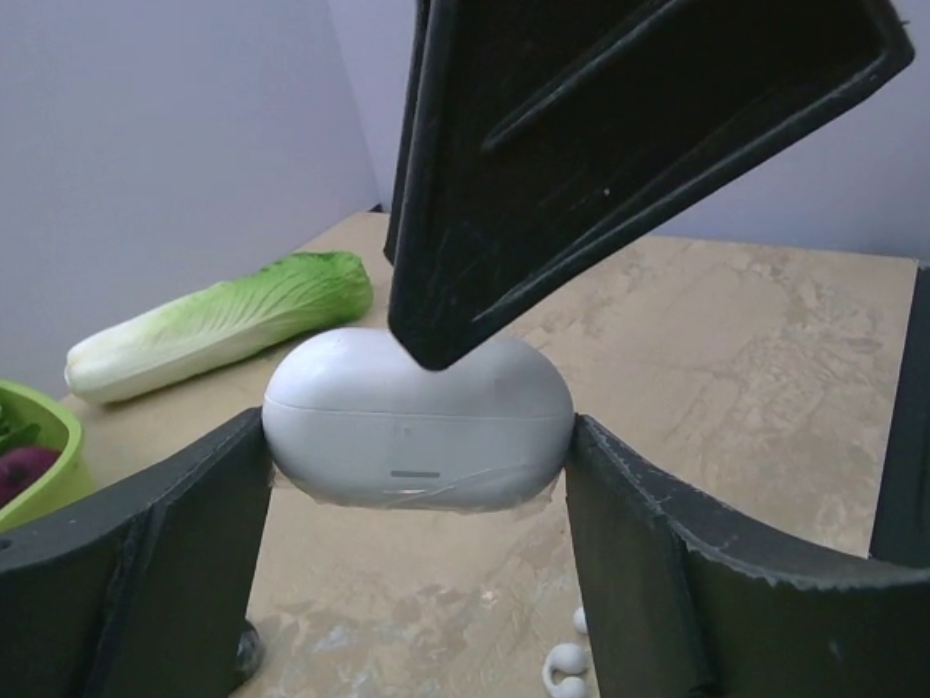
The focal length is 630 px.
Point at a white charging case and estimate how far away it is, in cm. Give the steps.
Pixel: (369, 431)
Endpoints: (263, 410), (571, 431)
Size in pixels = sqrt((571 - 263)^2 + (431 - 410)^2) = 309 px
Actual size: about 6.4 cm
Distance from the camera = focal length * actual size / size in pixels = 630 * 6.4 / 309 = 13.0 cm
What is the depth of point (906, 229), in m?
0.598
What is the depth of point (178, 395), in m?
0.605
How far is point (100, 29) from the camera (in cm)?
61.7
